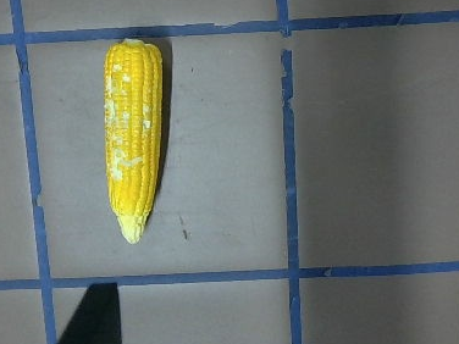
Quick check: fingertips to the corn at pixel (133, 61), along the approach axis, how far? About 31.4 centimetres.
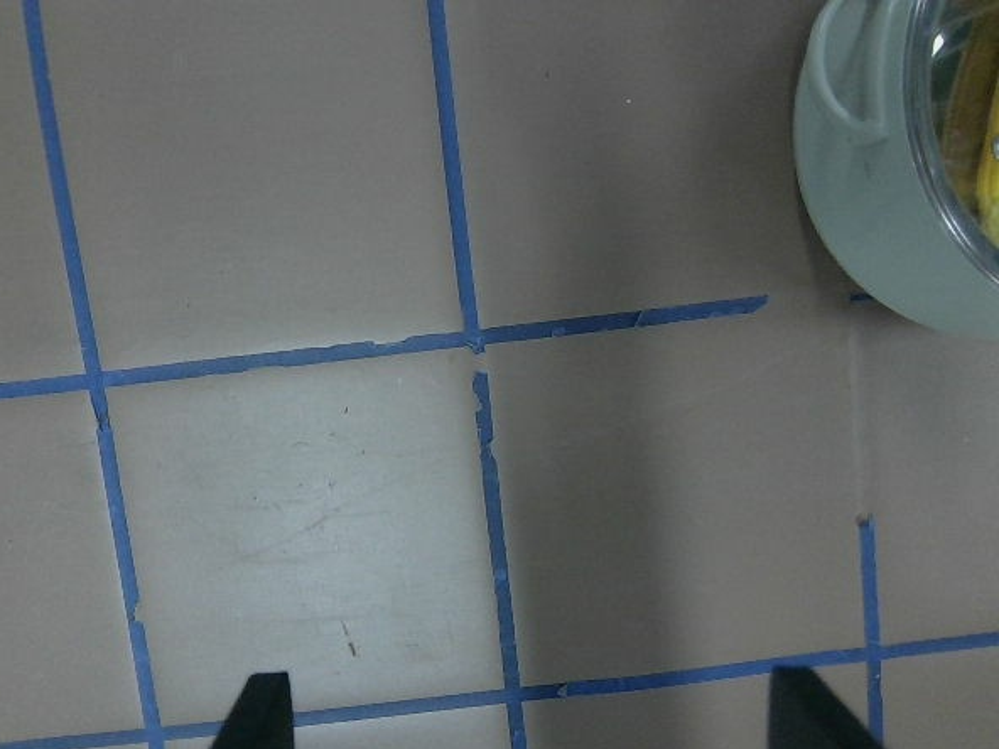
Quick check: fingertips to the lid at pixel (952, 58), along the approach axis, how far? About 29.4 centimetres.
